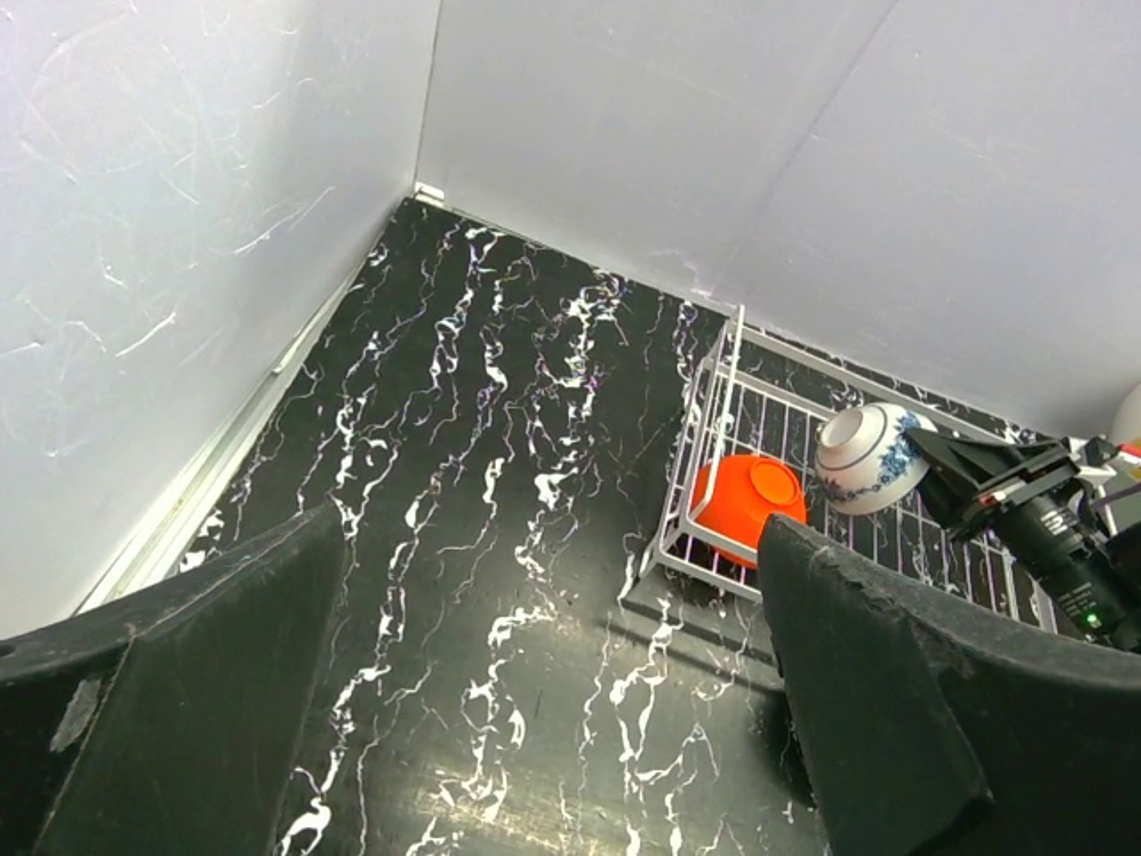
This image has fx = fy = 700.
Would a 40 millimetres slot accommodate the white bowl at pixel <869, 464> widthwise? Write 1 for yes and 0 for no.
0
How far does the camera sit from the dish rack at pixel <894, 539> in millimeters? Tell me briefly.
I'd estimate 746 millimetres.
